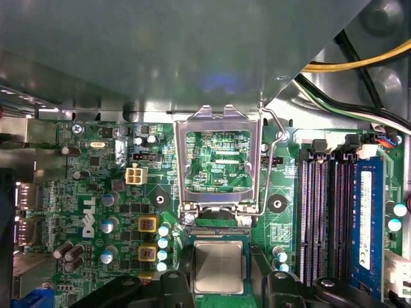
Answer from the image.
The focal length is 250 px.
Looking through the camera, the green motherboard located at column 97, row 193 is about 0.17 m away.
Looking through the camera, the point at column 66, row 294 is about 0.16 m away.
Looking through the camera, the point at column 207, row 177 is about 0.16 m away.
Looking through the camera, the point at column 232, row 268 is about 0.15 m away.
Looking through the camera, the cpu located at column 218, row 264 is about 0.15 m away.
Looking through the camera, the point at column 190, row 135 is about 0.16 m away.
